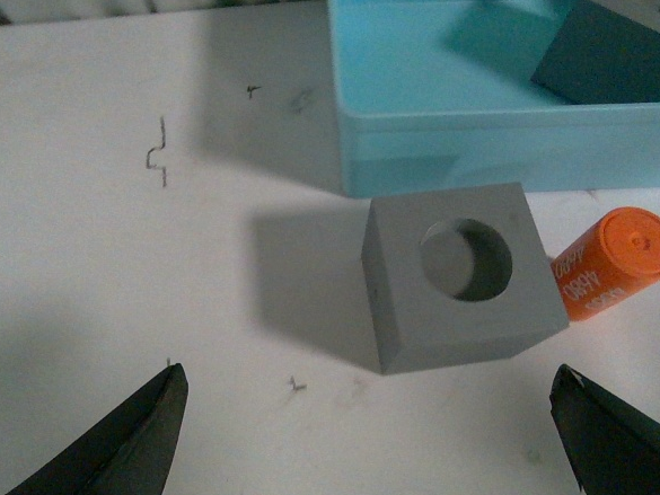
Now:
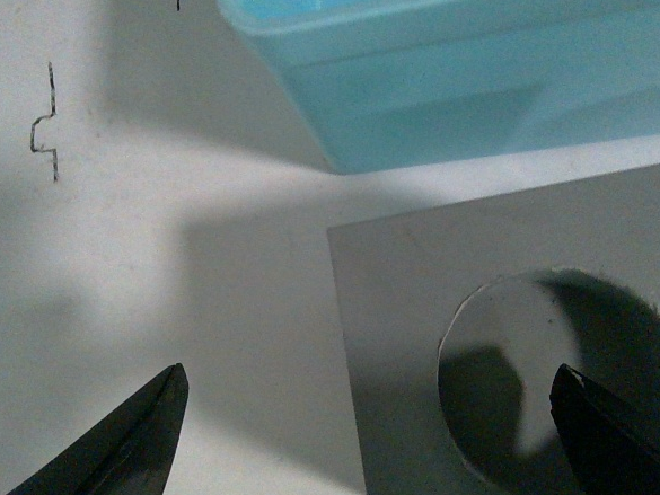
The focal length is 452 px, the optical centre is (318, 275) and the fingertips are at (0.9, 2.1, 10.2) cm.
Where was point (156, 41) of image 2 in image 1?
[235, 113]
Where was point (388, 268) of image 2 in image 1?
[399, 212]
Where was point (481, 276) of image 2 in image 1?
[436, 218]
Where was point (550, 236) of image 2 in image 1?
[461, 206]
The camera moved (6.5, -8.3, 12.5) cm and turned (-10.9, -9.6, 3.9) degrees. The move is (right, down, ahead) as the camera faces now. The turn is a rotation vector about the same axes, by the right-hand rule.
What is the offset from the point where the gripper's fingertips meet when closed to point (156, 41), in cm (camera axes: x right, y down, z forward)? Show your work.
Match in image 1: (235, 113)
Lens distortion: small
Without the rotation = (235, 113) rotated by (10.9, 9.6, -3.9) degrees = (293, 16)
Shift in x = 293 - 156 = 137 px
Pixels from centre = 293 - 318 = -25 px
Depth = (focal length * move right - pixels from centre * move ahead) / shift = (452 * 6.5 - (-25) * 12.5) / 137 = (2938 - (-312.5)) / 137 = 3250.5 / 137 = 23.7 cm
Right of the camera: about -8.6 cm
Down from the camera: about -12.4 cm
Offset = (right, down, depth) - fingertips = (-8.6, -12.4, 23.7) - (0.9, 2.1, 10.2) = (-9.5, -14.5, 13.5) cm
Between the fingers? no
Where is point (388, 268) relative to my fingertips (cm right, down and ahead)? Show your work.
Match in image 1: (399, 212)
Lens distortion: small
Without the rotation = (399, 212) rotated by (10.9, 9.6, -3.9) degrees = (479, 107)
Shift in y = 107 - 268 = -161 px
Pixels from centre = 107 - 275 = -168 px
Depth = (focal length * move down - pixels from centre * move ahead) / shift = (452 * (-8.3) - (-168) * 12.5) / (-161) = (-3751.6 - (-2100)) / (-161) = -1651.6 / (-161) = 10.3 cm
Right of the camera = (x - centre x) * depth / focal length = (388 - 318) * 10.3 / 452 = 1.6 cm
Down from the camera = (y - centre y) * depth / focal length = (268 - 275) * 10.3 / 452 = -0.2 cm
Offset = (right, down, depth) - fingertips = (1.6, -0.2, 10.3) - (0.9, 2.1, 10.2) = (0.7, -2.3, 0.1) cm
Between the fingers? no
